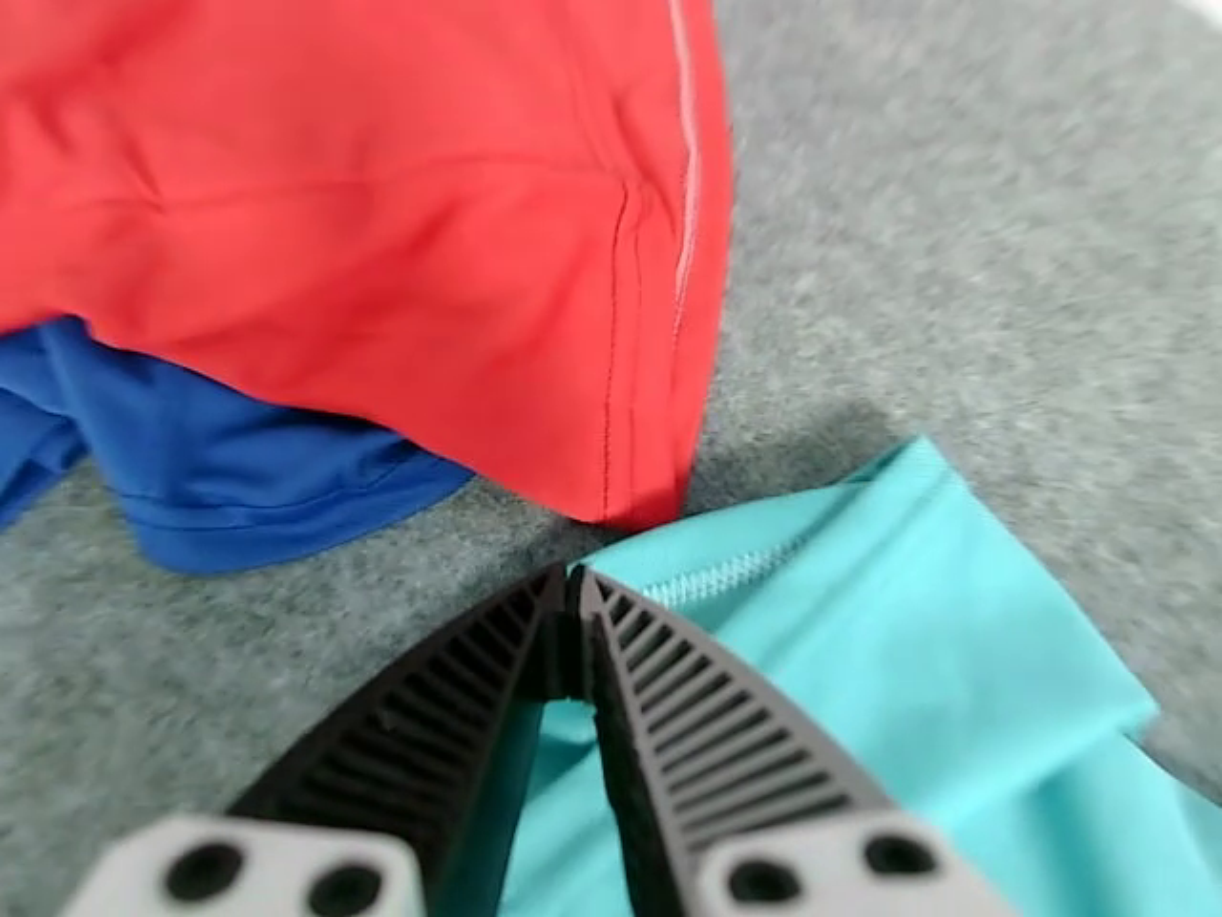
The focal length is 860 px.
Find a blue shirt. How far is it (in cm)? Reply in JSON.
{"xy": [231, 488], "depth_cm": 19.1}
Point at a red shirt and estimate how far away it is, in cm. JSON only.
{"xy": [380, 211], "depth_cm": 19.9}
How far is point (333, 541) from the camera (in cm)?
20.1
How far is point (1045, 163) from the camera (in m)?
0.274
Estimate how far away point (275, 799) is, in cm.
8.2
